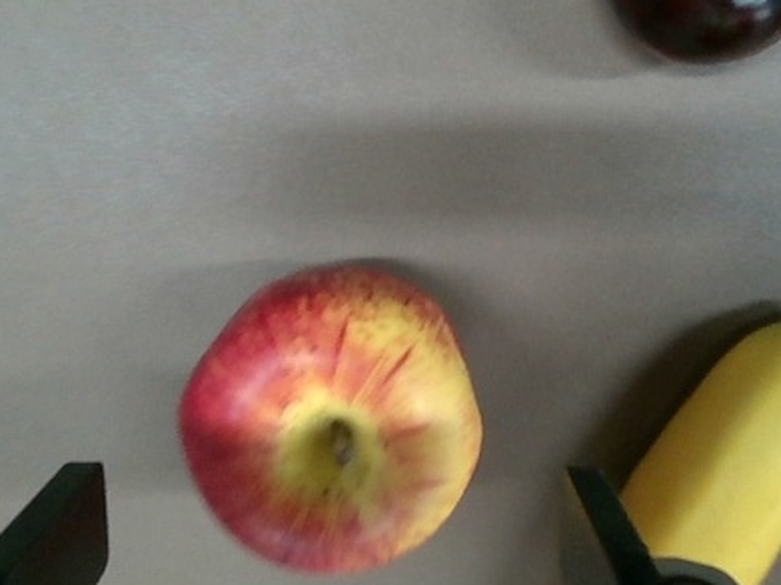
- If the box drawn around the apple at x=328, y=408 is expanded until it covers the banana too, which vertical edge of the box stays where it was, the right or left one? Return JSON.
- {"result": "left"}
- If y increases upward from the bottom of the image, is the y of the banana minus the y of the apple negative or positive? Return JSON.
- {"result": "negative"}
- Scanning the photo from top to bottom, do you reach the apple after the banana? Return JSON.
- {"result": "no"}
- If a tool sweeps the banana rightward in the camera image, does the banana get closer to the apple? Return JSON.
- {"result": "no"}
